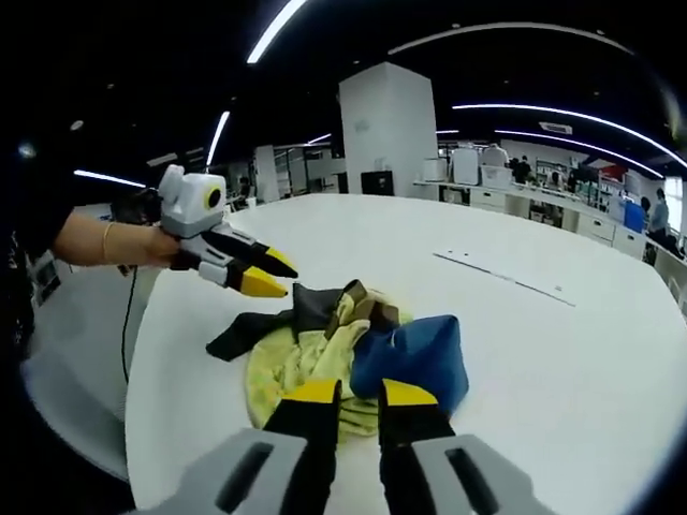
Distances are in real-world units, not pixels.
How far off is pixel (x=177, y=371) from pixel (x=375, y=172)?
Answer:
2.74 metres
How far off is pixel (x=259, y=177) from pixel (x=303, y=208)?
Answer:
5.12 metres
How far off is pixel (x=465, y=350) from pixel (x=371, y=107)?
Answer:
3.12 metres
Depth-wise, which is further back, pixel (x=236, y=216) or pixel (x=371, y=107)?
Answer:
pixel (x=371, y=107)
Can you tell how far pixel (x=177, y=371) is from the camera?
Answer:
0.19 metres
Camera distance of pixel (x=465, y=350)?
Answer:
0.21 metres
